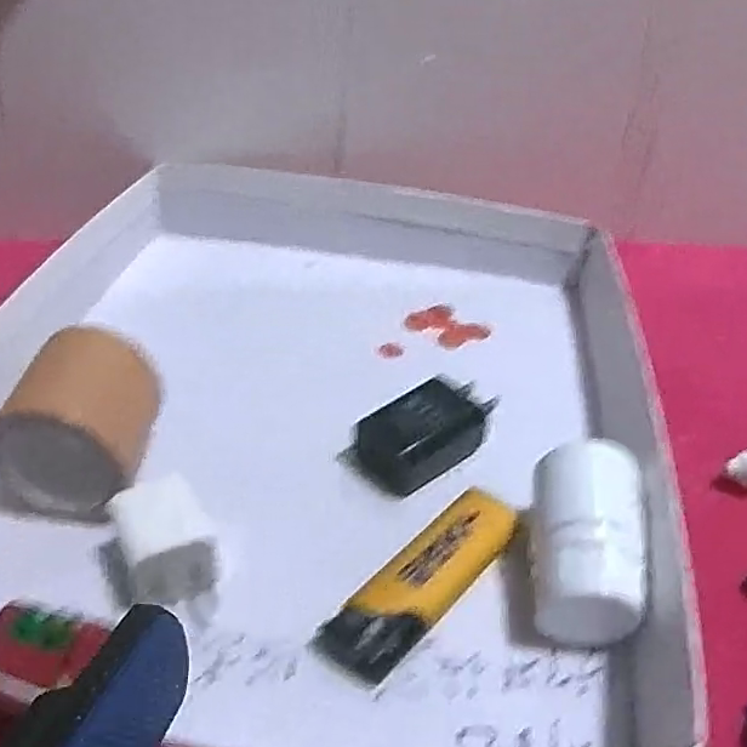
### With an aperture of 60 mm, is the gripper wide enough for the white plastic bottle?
yes

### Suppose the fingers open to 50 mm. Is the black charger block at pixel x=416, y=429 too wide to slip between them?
no

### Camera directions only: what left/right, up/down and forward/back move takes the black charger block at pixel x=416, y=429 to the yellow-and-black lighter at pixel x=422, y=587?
right: 5 mm / down: 45 mm / back: 44 mm

